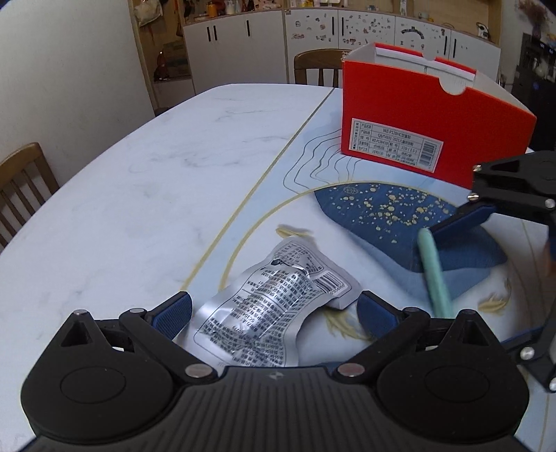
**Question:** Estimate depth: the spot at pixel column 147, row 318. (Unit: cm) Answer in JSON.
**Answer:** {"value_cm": 10}

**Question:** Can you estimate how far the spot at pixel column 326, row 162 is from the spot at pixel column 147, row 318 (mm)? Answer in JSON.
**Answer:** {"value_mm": 230}

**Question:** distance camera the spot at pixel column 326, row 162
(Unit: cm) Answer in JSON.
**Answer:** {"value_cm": 27}

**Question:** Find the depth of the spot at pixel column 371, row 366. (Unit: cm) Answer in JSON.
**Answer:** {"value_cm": 6}

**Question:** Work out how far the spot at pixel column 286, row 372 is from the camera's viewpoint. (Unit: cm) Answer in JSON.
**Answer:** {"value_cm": 6}

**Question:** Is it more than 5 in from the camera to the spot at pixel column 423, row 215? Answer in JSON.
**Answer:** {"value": true}

